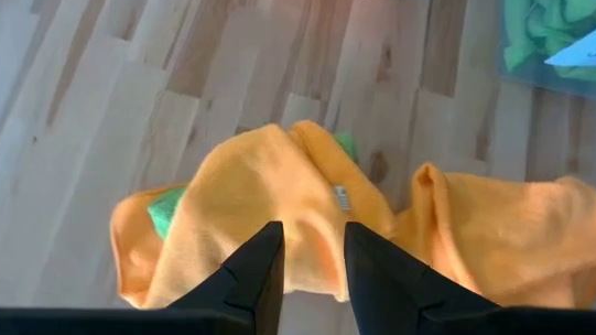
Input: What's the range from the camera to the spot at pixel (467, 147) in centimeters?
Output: 38.7
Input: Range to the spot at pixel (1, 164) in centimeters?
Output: 33.3
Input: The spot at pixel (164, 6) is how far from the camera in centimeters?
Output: 39.3
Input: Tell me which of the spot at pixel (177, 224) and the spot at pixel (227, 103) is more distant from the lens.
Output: spot at pixel (227, 103)
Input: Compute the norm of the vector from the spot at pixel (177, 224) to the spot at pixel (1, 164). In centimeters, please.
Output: 20.2
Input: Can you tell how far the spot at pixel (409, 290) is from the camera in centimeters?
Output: 6.5
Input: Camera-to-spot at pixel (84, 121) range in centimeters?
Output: 35.2
